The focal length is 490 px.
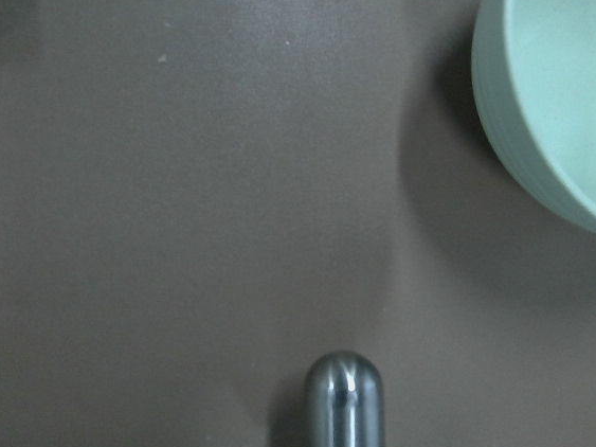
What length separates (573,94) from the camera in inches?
8.06

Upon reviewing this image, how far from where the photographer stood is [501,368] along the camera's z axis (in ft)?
0.65

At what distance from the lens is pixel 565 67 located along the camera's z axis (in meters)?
0.20

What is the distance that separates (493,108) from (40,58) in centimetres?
15.4

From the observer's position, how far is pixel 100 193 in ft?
0.56

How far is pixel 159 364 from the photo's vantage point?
0.17 m

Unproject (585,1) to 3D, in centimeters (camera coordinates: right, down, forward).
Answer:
(12.2, -9.4, 20.4)

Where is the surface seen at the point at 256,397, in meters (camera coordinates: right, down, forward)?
(-0.015, 0.064, 0.180)

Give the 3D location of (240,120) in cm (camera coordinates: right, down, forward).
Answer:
(-2.1, -3.8, 18.2)

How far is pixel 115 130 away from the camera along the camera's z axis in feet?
0.57

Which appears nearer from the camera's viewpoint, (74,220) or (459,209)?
(74,220)

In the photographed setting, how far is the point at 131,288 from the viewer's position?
0.567ft

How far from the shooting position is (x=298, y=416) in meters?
0.18

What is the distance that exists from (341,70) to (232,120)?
47mm

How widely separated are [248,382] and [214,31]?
130 mm

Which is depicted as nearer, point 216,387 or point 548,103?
point 216,387

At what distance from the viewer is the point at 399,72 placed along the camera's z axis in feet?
0.64

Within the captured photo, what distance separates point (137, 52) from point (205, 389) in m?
0.12

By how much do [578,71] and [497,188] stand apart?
0.205 feet

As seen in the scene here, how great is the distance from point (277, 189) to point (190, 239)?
1.46 inches

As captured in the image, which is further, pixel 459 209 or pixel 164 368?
pixel 459 209
